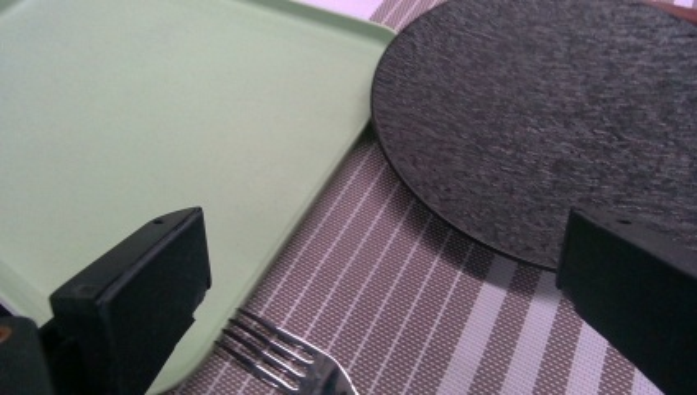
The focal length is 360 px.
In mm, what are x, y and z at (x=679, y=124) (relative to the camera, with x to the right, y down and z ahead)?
(184, -40, 197)

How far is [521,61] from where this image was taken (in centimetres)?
22.9

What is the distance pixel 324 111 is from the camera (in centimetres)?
24.0

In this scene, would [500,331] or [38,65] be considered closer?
[500,331]

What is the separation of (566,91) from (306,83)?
0.551ft

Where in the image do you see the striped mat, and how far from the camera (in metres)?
(395, 278), 0.181 metres

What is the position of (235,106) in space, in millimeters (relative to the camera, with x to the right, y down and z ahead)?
(-78, -63, 249)

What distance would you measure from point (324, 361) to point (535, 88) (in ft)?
0.652

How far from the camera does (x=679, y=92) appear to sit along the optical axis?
0.205 m

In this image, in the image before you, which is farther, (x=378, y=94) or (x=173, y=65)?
(x=173, y=65)

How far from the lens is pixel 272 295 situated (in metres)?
0.183

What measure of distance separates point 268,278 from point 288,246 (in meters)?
0.020

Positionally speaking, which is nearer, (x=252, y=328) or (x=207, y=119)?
(x=252, y=328)

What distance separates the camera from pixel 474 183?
0.186 metres

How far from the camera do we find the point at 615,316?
0.240 ft

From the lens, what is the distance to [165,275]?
7.3 centimetres

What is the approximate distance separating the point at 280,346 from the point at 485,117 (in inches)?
6.65

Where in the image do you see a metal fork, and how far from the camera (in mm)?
(283, 362), 165 mm

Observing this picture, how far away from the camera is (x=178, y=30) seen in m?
0.298
